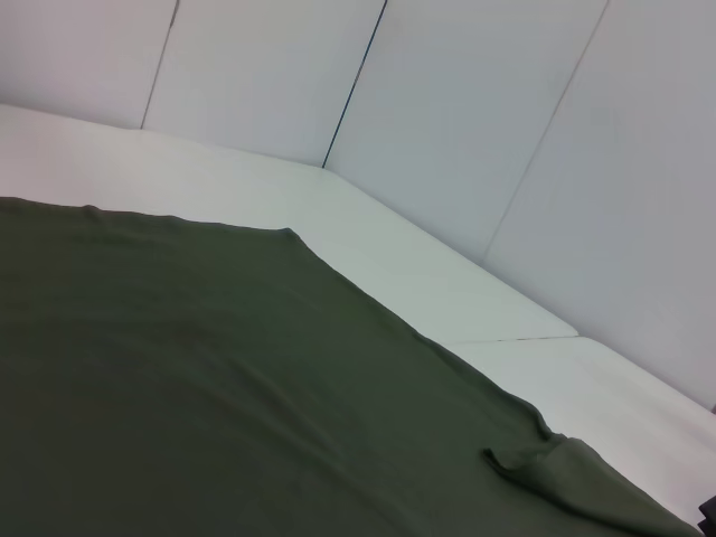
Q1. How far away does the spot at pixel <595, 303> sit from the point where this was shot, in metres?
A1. about 0.925 metres

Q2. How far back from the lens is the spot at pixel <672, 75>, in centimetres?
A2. about 86.5 centimetres

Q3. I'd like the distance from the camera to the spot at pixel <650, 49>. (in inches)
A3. about 34.8 inches

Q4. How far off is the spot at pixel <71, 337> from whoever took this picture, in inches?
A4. about 17.2 inches

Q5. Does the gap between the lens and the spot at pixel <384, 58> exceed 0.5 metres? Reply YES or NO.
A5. YES

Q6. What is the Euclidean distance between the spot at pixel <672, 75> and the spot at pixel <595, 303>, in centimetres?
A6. about 30.6 centimetres

